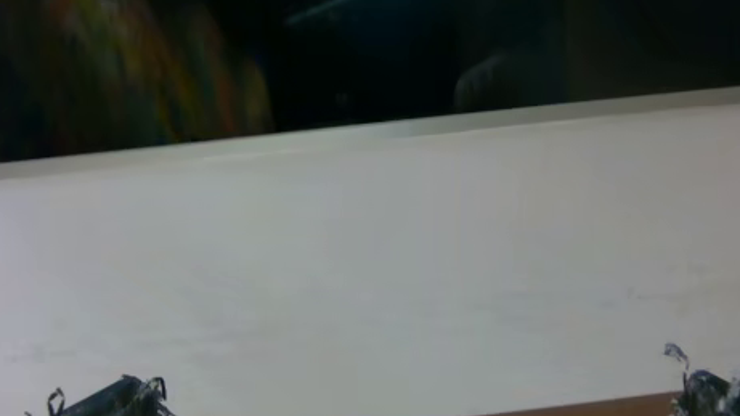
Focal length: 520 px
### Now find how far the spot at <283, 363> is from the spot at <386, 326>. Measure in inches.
5.4 inches.

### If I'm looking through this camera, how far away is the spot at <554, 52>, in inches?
24.9 inches.

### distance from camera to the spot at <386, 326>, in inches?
25.2 inches.

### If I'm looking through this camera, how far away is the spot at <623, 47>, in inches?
24.8 inches.

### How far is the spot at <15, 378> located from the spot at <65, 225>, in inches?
8.2 inches.

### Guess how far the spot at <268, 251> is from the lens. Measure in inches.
25.0 inches.

